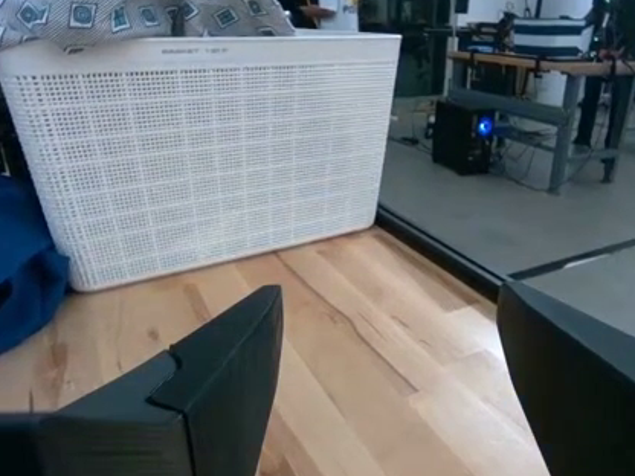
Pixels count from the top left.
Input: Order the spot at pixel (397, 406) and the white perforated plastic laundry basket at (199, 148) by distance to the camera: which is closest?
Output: That would be the spot at pixel (397, 406).
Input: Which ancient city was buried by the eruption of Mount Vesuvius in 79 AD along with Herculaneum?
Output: Pompeii was buried along with Herculaneum when Mount Vesuvius erupted in 79 AD.
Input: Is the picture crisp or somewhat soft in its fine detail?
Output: The picture is somewhat soft, with little fine detail in the background.
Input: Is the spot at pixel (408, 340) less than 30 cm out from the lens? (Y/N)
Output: N
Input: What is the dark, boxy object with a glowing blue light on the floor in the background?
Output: It looks like a computer tower
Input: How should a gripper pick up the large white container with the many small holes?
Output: Grip its top rim gently and keep it level
